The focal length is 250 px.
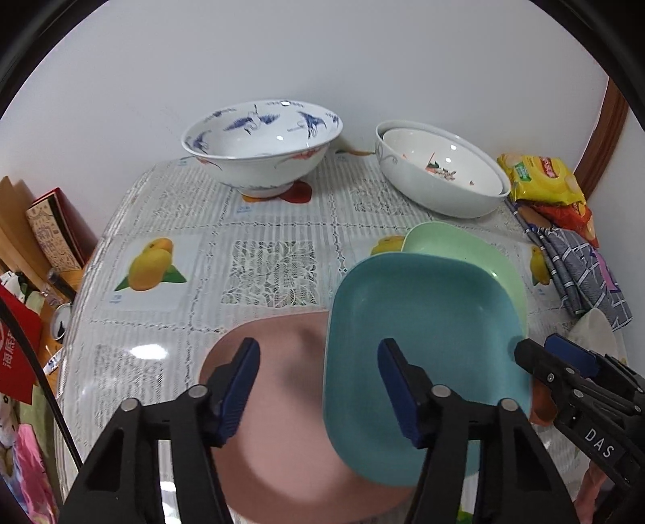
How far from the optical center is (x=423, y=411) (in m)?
0.067

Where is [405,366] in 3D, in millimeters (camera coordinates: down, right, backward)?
(33, 33, -88)

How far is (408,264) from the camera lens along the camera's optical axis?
154mm

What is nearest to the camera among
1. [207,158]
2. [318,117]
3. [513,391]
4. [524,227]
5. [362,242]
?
[513,391]

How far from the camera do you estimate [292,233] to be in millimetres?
240

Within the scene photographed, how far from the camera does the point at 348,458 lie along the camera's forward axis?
0.094m

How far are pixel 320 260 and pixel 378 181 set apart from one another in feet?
0.542

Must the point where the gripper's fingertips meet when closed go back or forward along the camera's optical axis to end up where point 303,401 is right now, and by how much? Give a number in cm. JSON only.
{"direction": "forward", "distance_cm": 2.0}

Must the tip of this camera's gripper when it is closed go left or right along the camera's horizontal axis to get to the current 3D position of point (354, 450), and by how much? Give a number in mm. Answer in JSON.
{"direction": "right", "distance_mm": 18}

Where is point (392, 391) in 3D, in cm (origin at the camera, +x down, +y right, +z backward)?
(4.4, 2.9, -8.8)

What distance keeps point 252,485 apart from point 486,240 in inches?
13.26

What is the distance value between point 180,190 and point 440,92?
409mm

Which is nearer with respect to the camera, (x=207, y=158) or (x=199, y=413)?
(x=199, y=413)

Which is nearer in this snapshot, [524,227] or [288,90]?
[288,90]

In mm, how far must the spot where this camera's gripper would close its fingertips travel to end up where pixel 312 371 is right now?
37

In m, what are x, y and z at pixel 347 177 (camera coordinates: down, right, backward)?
(-0.135, 0.037, -0.306)

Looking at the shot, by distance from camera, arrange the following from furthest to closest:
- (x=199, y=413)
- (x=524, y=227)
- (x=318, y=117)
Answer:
(x=524, y=227) > (x=318, y=117) > (x=199, y=413)

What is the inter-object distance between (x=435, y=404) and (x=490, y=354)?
11.0 cm

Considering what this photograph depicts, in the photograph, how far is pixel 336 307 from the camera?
0.451 ft

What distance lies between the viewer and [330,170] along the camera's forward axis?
0.314 meters

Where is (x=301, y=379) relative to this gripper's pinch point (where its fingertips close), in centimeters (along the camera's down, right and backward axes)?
(3.1, -1.1, -2.5)

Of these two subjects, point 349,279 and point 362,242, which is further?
point 362,242

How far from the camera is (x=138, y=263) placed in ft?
0.679

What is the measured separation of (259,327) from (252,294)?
0.046 meters

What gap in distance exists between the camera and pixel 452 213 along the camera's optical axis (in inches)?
9.76

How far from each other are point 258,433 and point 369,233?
20.7 centimetres

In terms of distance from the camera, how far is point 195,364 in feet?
0.534
